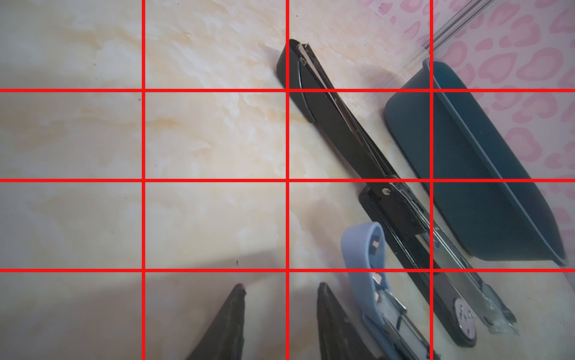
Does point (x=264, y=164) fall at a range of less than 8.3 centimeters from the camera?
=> no
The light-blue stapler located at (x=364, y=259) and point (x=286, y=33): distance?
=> 23.2 centimeters
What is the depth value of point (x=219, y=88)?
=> 14.6 centimeters
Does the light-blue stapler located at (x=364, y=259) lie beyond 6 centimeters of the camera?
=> yes
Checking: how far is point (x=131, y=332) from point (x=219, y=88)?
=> 13.6 centimeters
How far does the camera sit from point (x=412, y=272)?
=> 17.0 centimeters
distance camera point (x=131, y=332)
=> 7.7 centimeters
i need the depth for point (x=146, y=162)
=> 10.2 centimeters
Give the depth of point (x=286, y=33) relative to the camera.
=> 22.6 centimeters
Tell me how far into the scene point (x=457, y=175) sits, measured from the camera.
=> 21.5 centimeters
